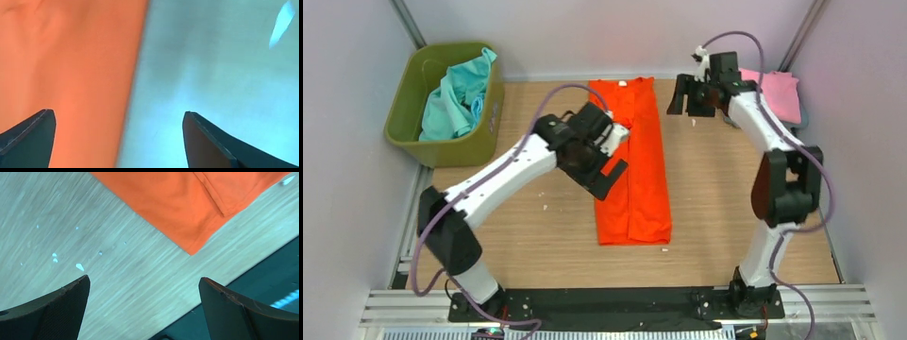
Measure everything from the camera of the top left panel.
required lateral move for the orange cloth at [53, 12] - left
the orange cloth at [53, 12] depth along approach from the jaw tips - 160 mm
